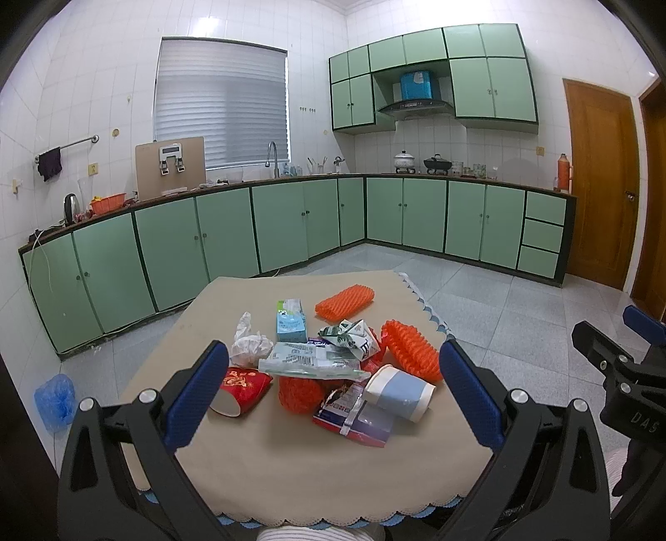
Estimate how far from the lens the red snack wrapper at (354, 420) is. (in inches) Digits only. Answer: 10.2
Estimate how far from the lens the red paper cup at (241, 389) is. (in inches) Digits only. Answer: 11.3
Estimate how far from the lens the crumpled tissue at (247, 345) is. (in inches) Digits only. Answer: 13.3
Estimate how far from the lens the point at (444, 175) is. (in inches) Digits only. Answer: 83.3
